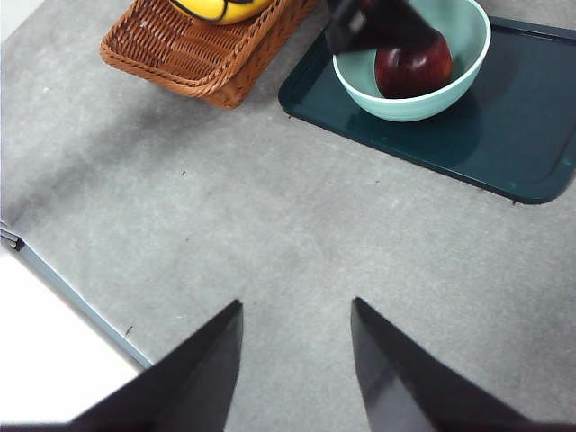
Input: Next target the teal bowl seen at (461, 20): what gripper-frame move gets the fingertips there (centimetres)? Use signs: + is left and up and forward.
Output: [-13.5, 10.0, 26.2]
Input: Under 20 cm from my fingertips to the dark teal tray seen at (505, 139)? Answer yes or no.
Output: no
